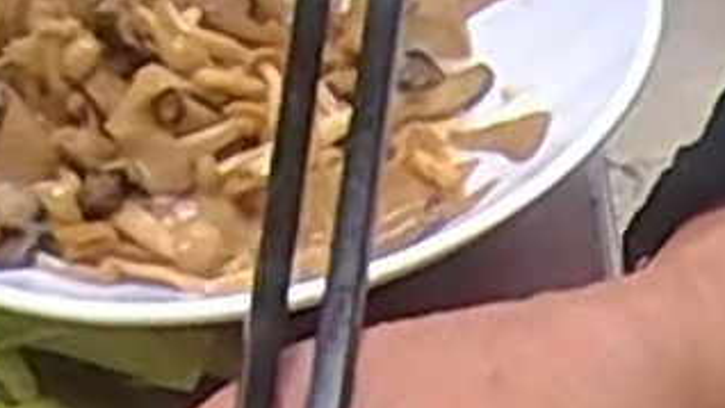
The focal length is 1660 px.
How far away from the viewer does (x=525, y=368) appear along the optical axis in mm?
242

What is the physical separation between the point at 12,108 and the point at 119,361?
68 mm

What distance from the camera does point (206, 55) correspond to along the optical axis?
46.6 centimetres

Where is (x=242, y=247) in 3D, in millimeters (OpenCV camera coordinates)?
(-29, 11, 412)

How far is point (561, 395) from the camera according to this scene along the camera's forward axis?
23.7 cm

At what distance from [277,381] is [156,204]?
0.182 m

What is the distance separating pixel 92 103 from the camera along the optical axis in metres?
0.443

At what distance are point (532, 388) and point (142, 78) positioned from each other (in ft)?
0.786

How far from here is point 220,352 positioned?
40.3cm

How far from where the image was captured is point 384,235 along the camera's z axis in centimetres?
41.4

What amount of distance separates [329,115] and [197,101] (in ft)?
0.117

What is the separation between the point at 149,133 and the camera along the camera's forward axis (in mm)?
446

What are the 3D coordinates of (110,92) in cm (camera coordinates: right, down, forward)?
(-6.7, -3.0, 45.2)

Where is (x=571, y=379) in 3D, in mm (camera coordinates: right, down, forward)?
(30, 26, 240)

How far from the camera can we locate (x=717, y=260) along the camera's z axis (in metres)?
0.263

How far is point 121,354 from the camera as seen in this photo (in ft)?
1.364
